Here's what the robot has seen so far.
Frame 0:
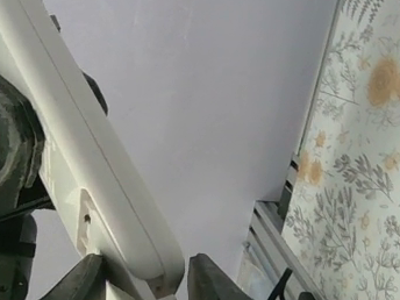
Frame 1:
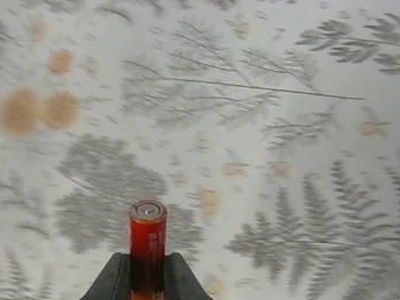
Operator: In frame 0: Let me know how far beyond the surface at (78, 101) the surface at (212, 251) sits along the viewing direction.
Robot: Approximately 64.0 cm.
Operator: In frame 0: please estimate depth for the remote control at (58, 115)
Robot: 14.2 cm or so.
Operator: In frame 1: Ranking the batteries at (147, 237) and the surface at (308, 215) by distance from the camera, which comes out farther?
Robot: The surface at (308, 215) is further.
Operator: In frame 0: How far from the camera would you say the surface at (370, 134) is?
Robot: Close to 49.3 cm.
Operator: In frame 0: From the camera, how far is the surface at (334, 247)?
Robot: Roughly 53.2 cm.
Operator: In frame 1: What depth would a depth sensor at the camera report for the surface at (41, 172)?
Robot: The depth is 38.9 cm.
